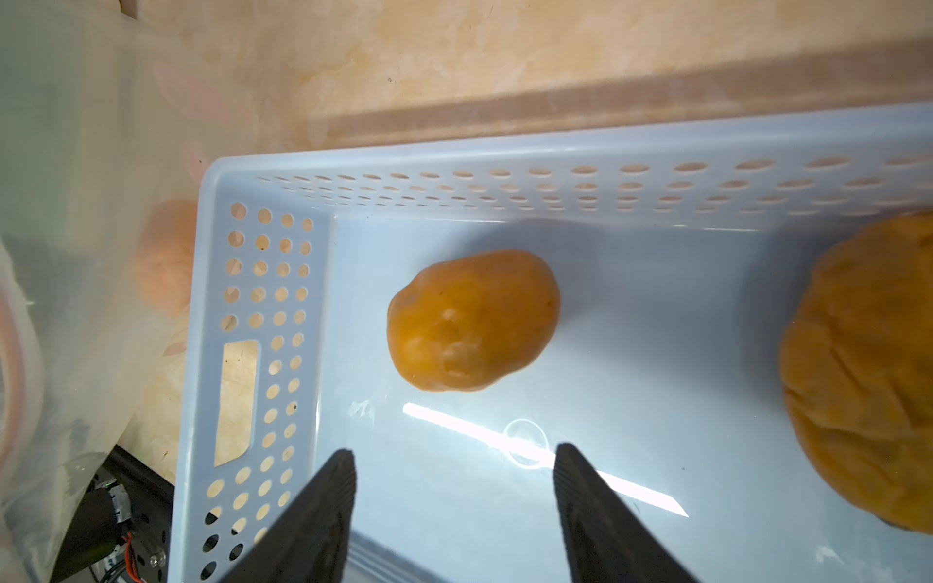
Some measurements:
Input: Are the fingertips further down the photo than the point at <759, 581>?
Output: Nope.
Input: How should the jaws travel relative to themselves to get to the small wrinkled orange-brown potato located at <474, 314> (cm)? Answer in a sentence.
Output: Seen from the gripper's frame, the fingertips reach the small wrinkled orange-brown potato located at <474, 314> by moving 0.7 cm to the right, 1.7 cm up and 5.1 cm forward.
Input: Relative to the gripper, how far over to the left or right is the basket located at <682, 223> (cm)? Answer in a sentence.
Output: Relative to the jaws, the side-to-side position of the basket located at <682, 223> is 10.3 cm to the right.
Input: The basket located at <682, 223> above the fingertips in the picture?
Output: Yep.
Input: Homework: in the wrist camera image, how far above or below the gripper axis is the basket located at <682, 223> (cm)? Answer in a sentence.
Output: The vertical component of the basket located at <682, 223>'s offset from the gripper axis, in the wrist image, is 4.3 cm up.
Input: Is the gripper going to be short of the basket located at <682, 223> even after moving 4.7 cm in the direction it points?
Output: yep
